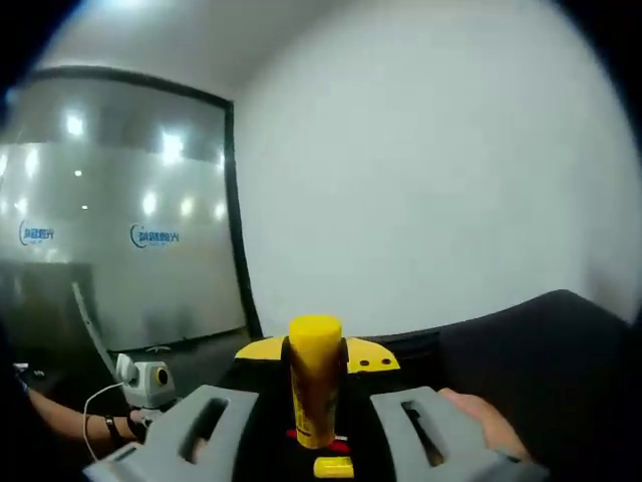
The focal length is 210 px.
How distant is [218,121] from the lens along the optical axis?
1.12m

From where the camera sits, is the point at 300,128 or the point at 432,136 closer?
the point at 432,136

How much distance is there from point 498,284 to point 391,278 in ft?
1.07

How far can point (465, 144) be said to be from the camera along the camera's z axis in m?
0.46

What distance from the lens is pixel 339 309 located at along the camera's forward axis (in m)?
0.71

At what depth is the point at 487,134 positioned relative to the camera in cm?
40.9

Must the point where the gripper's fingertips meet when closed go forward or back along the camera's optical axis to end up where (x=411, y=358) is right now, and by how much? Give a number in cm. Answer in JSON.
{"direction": "forward", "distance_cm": 9.9}

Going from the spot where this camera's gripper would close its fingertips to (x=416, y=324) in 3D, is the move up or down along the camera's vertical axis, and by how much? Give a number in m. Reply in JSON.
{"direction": "down", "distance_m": 0.196}

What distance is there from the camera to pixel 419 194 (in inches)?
21.82

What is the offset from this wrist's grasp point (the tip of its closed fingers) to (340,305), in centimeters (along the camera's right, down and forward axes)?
(6.1, 17.0, 57.6)

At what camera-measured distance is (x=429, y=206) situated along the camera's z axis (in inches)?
21.14

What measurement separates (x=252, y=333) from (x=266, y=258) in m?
0.40

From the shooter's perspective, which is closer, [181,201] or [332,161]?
[332,161]

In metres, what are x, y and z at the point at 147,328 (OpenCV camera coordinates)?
(-0.681, 0.353, 0.583)

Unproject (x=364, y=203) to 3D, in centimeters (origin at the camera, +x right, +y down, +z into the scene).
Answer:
(14.3, -11.7, 65.8)

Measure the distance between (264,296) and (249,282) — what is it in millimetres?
121

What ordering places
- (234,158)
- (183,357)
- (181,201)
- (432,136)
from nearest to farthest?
(432,136), (183,357), (181,201), (234,158)

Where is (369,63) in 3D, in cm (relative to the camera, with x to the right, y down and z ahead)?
(20.4, -71.5, 62.4)

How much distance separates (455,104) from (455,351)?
0.68 metres

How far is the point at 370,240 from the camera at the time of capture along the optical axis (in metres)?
0.65

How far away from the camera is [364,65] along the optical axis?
63.7 cm

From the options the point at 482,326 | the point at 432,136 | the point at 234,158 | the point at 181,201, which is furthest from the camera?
the point at 234,158

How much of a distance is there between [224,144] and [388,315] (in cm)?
126.9

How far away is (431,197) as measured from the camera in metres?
0.53

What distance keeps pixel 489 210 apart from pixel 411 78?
51.4cm

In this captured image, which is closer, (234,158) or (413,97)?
(413,97)

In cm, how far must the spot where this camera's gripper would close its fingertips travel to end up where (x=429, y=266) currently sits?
50.6
